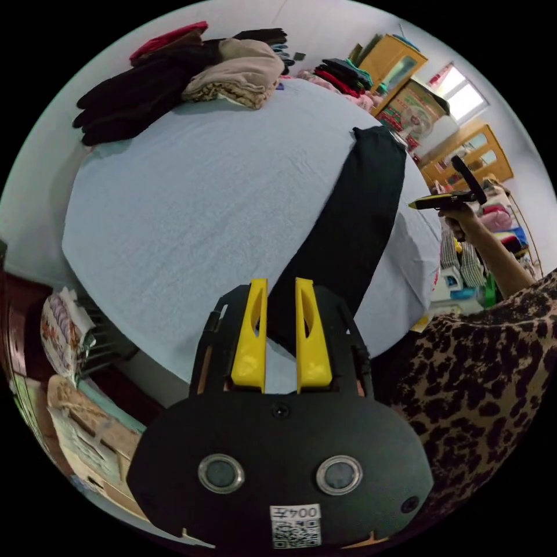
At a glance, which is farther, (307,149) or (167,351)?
(307,149)

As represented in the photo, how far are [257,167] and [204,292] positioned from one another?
0.268 metres

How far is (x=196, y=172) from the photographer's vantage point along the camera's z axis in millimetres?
256

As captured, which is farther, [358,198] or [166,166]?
[358,198]

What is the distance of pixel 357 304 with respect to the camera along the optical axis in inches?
11.55

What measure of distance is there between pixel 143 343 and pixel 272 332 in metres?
0.222

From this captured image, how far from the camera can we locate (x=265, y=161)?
29.7 centimetres

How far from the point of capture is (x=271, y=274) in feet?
0.874

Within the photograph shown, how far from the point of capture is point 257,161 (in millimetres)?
293

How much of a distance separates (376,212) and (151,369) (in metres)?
1.414

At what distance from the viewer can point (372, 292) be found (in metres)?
0.308

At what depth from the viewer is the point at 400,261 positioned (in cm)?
34.0

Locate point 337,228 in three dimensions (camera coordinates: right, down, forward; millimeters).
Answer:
(116, -109, 305)

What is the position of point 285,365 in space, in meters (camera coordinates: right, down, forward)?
(0.010, 0.139, 0.259)

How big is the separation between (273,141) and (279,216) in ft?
0.754

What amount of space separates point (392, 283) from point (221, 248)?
367 millimetres

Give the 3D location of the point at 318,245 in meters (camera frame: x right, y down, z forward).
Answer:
(0.072, -0.069, 0.291)

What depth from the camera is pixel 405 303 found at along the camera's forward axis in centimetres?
33.5

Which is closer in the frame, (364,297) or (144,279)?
(144,279)

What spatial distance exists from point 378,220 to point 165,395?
57.76 inches

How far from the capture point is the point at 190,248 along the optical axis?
0.239m
